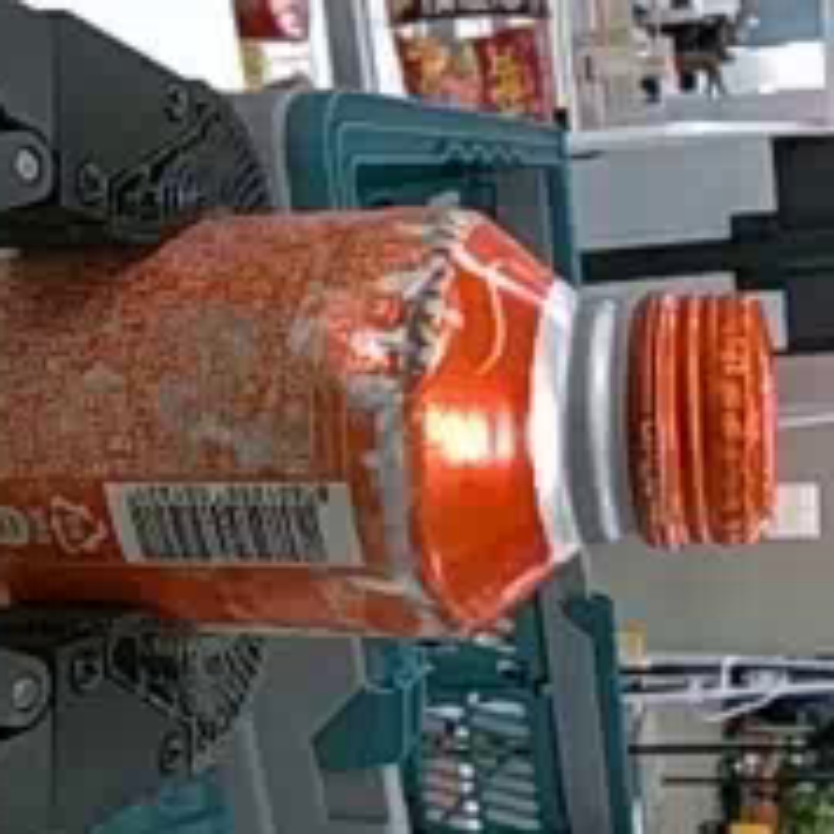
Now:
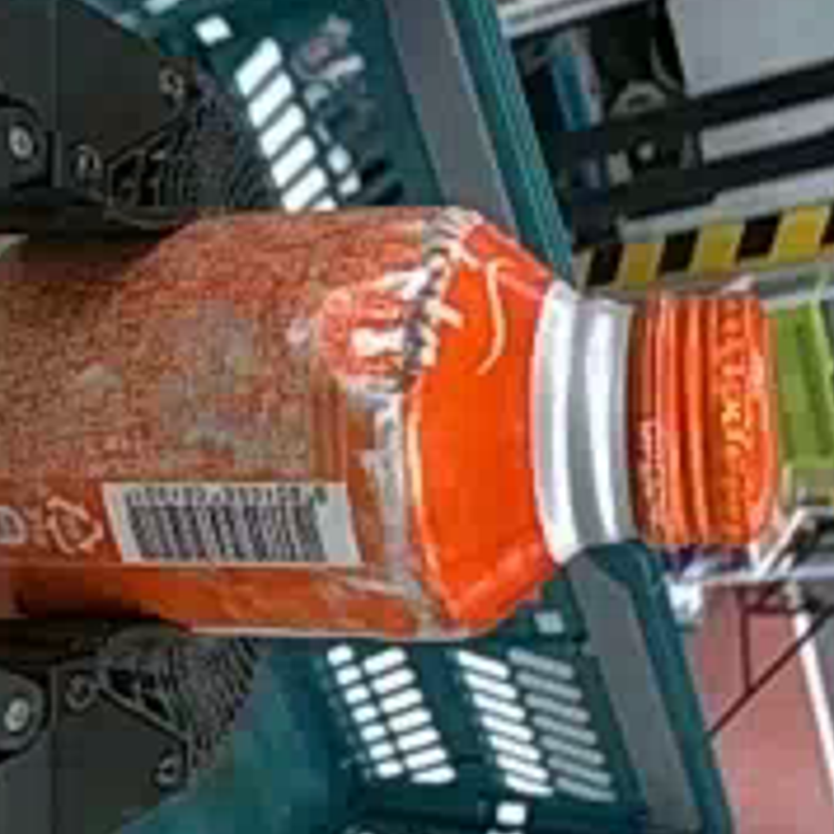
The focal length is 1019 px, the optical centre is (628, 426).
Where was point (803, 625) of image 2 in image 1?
hidden
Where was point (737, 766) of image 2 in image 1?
out of view
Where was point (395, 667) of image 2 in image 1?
hidden
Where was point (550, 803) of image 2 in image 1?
out of view
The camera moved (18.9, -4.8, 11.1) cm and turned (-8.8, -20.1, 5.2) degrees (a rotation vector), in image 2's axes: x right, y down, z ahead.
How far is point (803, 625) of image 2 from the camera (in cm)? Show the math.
In image 1: hidden, so can't triangulate
Depth by eye ≈ 340.0 cm
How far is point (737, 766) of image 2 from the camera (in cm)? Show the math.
In image 1: out of view, so can't triangulate
Depth by eye ≈ 305.5 cm
